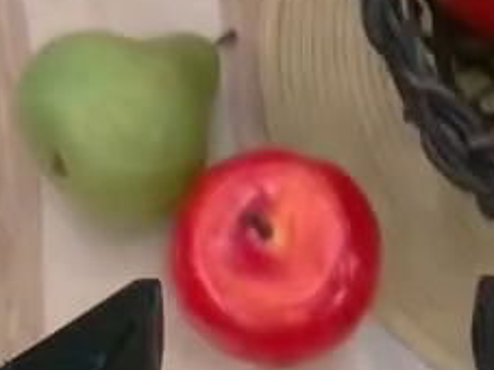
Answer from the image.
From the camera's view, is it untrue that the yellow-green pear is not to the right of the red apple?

no

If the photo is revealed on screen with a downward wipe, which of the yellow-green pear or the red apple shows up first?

the yellow-green pear

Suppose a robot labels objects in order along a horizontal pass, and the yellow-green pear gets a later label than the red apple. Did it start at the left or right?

right

